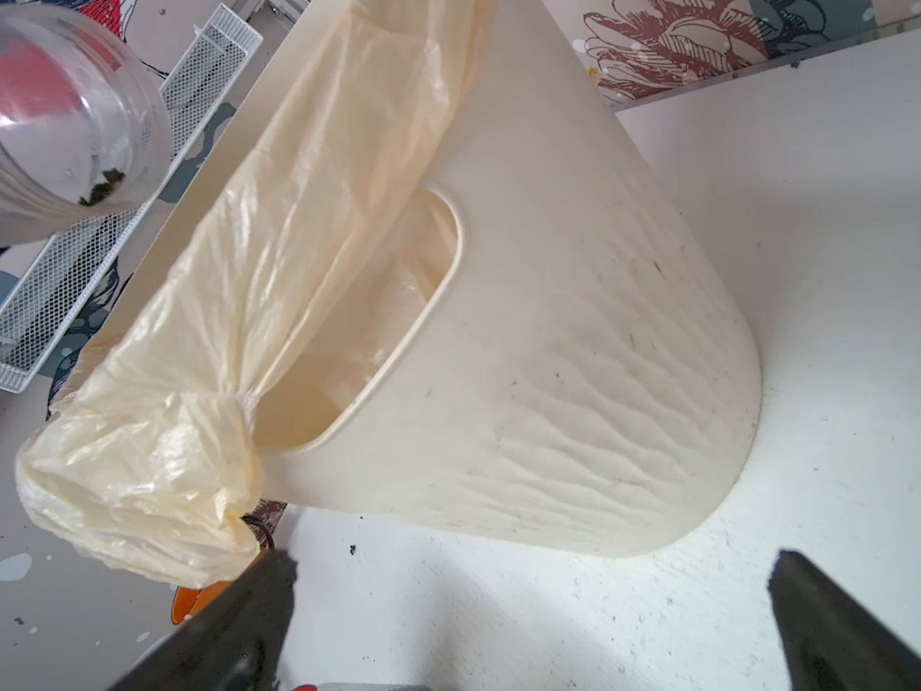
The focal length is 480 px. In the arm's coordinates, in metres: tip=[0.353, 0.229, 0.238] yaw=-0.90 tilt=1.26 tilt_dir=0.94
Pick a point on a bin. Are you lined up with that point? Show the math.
Bin: at (545, 323)
Going straight down, the gripper lands at: (831, 675)
Offset right in the image ≈ -0.013 m
Offset up in the image ≈ 0.078 m
Image right, in the arm's axes = (cos(yaw), sin(yaw)) = (cos(-0.90), sin(-0.90)) = (0.622, -0.783)
Image up, in the arm's axes = (-sin(yaw), cos(yaw)) = (0.783, 0.622)
Move = offset right * image right + offset up * image up = -0.013 * (0.622, -0.783) + 0.078 * (0.783, 0.622) = (0.053, 0.059) m
Target = tip + move = (0.353, 0.229) + (0.053, 0.059) = (0.406, 0.288) m
Distance to move = sqrt(0.053^2 + 0.059^2) = 0.079 m
Lined up (within 0.02 m)? 0.079 >= 0.02, so no
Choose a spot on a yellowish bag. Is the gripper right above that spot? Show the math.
Yellowish bag: at (282, 248)
Going straight down, the gripper lands at: (831, 675)
Offset right in the image ≈ -0.026 m
Offset up in the image ≈ 0.055 m
Image right, in the arm's axes = (cos(yaw), sin(yaw)) = (cos(-0.90), sin(-0.90)) = (0.622, -0.783)
Image up, in the arm's axes = (-sin(yaw), cos(yaw)) = (0.783, 0.622)
Move = offset right * image right + offset up * image up = -0.026 * (0.622, -0.783) + 0.055 * (0.783, 0.622) = (0.027, 0.055) m
Target = tip + move = (0.353, 0.229) + (0.027, 0.055) = (0.380, 0.284) m
Distance to move = sqrt(0.027^2 + 0.055^2) = 0.061 m
Lined up (within 0.02 m)? 0.061 >= 0.02, so no
